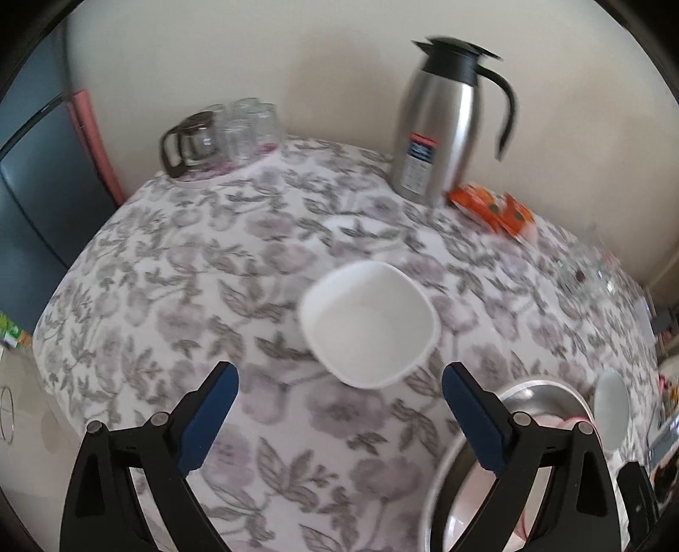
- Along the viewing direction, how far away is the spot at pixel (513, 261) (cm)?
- ~33.2 centimeters
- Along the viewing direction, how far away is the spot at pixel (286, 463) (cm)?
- ~20.0 centimeters
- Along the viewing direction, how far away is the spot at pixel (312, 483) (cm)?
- ~19.1 centimeters
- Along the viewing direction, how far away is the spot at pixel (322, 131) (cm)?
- ~50.6 centimeters
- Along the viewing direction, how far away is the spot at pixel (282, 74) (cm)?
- ~41.0 centimeters
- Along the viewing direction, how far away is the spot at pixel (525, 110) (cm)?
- ~29.4 centimeters
